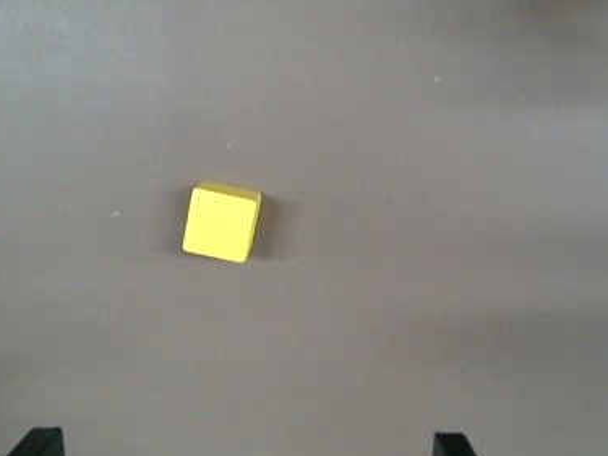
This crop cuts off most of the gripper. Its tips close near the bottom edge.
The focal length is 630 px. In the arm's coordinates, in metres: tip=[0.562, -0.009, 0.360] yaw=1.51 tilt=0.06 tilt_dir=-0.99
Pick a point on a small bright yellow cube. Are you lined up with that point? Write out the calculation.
Small bright yellow cube: at (224, 210)
Where the gripper would land: (299, 226)
Error right in the image ≈ -0.054 m
Error up in the image ≈ 0.020 m
Image right, in the arm's axes = (cos(yaw), sin(yaw)) = (cos(1.51), sin(1.51)) = (0.061, 0.998)
Image up, in the arm's axes = (-sin(yaw), cos(yaw)) = (-0.998, 0.061)
Move = error right × image right + error up × image up = -0.054 × (0.061, 0.998) + 0.020 × (-0.998, 0.061) = (-0.023, -0.053) m
New position = tip + move = (0.562, -0.009) + (-0.023, -0.053) = (0.539, -0.062) m
Length of the move = √((-0.023)² + (-0.053)²) = 0.058 m
Lined up (within 0.02 m)? 0.058 ≥ 0.02, so no
